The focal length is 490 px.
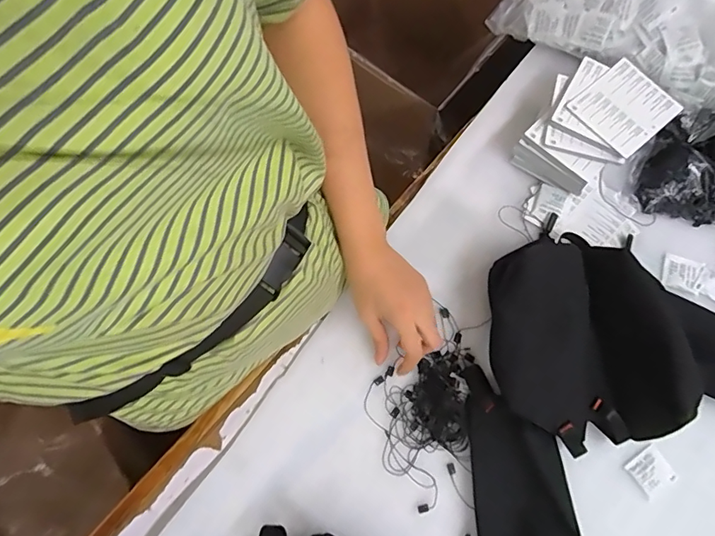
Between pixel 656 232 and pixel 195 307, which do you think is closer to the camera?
pixel 195 307

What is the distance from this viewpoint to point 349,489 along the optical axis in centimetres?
48.9

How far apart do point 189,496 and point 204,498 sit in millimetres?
15

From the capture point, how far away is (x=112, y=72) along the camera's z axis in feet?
0.646

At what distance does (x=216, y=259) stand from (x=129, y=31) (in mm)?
144

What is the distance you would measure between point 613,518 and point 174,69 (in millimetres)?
545

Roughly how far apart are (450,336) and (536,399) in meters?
0.109

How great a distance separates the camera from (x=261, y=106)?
26.6cm

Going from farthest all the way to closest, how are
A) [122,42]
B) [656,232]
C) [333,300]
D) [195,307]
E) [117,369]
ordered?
1. [656,232]
2. [333,300]
3. [117,369]
4. [195,307]
5. [122,42]

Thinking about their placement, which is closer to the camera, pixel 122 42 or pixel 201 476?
pixel 122 42

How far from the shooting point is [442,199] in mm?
577

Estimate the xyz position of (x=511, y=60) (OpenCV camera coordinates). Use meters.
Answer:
(0.263, -0.354, 0.818)

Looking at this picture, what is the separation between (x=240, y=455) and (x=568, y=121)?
1.659ft

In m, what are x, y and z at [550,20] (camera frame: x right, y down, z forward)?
(0.246, -0.315, 0.607)

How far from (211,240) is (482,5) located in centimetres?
121.3

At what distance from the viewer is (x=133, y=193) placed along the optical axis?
0.769ft

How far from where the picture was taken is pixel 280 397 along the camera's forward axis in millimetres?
518

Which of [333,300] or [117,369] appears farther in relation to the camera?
[333,300]

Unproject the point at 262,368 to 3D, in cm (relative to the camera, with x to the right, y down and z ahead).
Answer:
(-10.1, 10.8, 53.0)

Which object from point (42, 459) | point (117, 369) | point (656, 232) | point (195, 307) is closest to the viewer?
point (195, 307)

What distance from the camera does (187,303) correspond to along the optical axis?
308 millimetres

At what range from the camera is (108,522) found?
1.617 feet

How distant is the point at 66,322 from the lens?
24.0 cm
